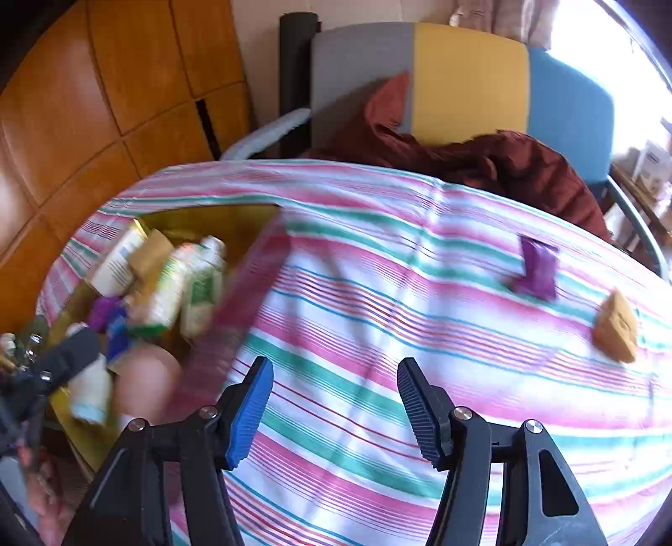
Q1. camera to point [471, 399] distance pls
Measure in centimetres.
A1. Roughly 14.9 cm from the viewpoint.

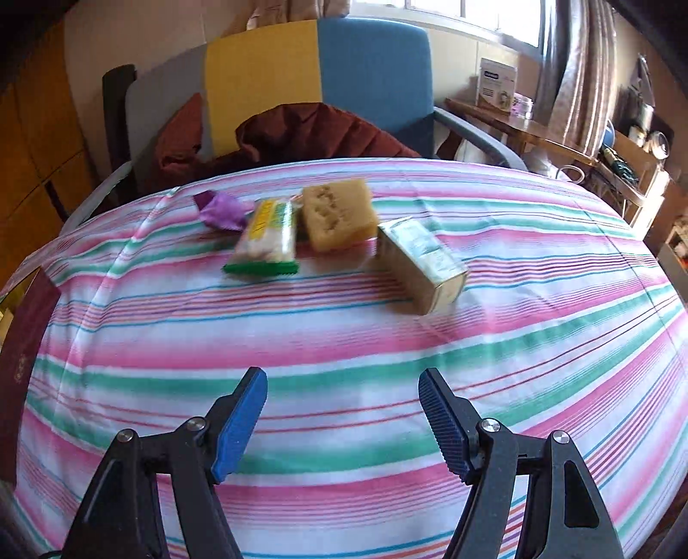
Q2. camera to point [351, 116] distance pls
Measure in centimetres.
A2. Roughly 41.9 cm from the viewpoint.

